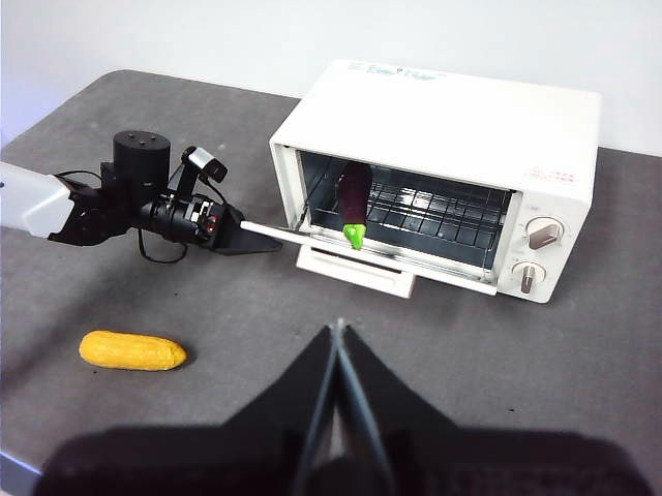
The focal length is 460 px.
Estimate the corn's real width, not how big it looks in the image. Answer in cm.
Answer: roughly 3.9 centimeters
Could you tell me how long the corn is in the real world in cm?
Answer: roughly 12.7 centimeters
How far off is the corn from whoever took this picture in cm?
Answer: roughly 56.4 centimeters
